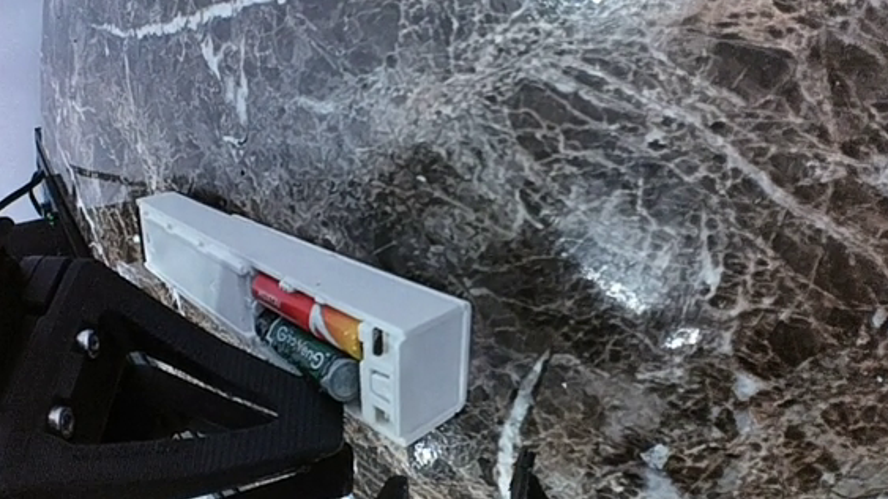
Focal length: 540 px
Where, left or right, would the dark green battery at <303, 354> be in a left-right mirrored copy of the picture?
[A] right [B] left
A
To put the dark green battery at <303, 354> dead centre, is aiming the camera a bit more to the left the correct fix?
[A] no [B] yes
B
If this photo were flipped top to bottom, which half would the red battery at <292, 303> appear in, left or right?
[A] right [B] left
B
